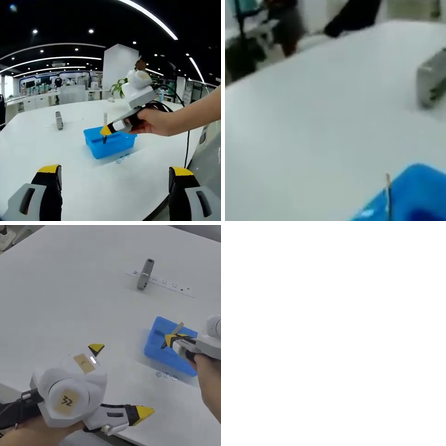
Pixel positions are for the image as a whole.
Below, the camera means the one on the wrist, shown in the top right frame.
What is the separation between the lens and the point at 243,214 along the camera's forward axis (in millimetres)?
251

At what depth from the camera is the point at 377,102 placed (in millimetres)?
409

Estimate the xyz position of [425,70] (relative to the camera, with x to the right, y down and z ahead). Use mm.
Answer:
(132, -60, 336)

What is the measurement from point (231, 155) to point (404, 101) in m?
0.298

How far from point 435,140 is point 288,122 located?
0.240m

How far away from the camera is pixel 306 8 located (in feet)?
11.412

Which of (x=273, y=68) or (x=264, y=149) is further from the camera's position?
(x=273, y=68)

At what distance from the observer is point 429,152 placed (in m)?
0.278

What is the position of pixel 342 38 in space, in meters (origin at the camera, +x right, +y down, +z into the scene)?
(0.019, -0.269, 0.880)

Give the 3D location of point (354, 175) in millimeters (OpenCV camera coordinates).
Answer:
(21, 75, 273)

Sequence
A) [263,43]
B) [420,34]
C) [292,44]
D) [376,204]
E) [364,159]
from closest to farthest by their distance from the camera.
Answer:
[376,204] < [364,159] < [420,34] < [263,43] < [292,44]

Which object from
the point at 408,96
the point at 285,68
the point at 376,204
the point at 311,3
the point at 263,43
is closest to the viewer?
the point at 376,204

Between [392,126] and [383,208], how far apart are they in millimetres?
180

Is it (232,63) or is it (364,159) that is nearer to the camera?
(364,159)

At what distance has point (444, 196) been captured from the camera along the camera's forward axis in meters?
0.176

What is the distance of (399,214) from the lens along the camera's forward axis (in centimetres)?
19.3

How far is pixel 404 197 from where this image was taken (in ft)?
0.624

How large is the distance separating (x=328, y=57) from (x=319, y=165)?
44.2cm

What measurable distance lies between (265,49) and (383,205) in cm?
211.1

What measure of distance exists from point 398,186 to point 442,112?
205 mm

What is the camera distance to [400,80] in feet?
1.544

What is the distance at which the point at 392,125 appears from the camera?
34.3cm

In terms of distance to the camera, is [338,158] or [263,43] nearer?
[338,158]
